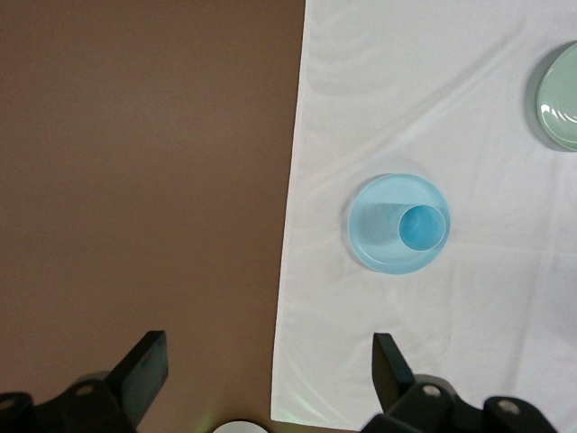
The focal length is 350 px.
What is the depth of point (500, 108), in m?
0.608
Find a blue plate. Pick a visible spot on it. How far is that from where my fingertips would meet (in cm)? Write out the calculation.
Where the fingertips would meet: at (269, 352), depth ~ 16.4 cm
Blue plate: at (389, 188), depth ~ 62.9 cm
Forward = object depth - fingertip depth = 62.9 - 16.4 = 46.5 cm
Right of the fingertips ~ 18.8 cm
Down from the fingertips ~ -11.9 cm
Total distance = sqrt(forward**2 + right**2 + down**2) = sqrt(46.5**2 + 18.8**2 + (-11.9)**2) = 51.5 cm
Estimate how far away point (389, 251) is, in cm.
64.7
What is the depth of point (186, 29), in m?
0.589
